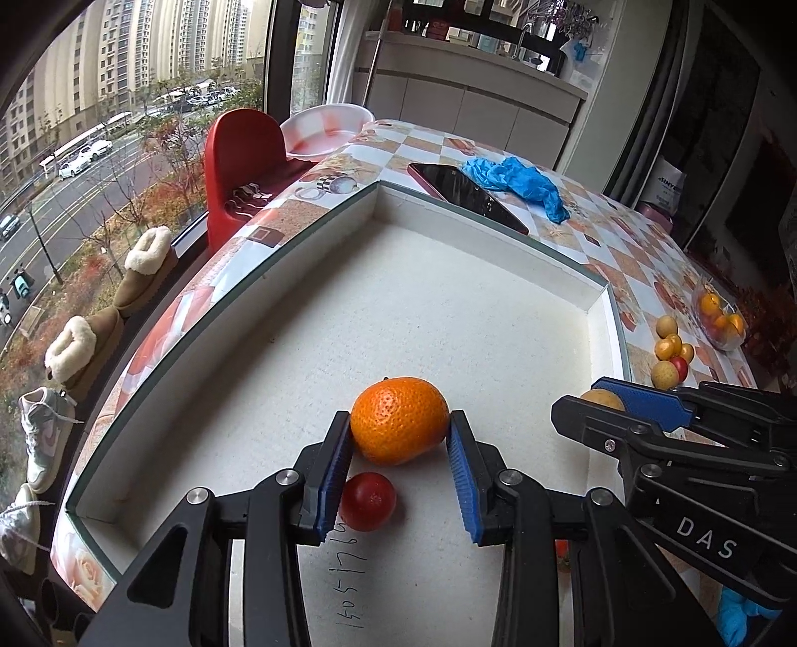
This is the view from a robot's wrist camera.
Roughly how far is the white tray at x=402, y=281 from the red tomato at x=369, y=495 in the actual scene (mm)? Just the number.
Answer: 140
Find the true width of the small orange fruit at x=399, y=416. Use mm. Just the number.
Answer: 35
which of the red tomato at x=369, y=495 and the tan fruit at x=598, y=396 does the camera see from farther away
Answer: tan fruit
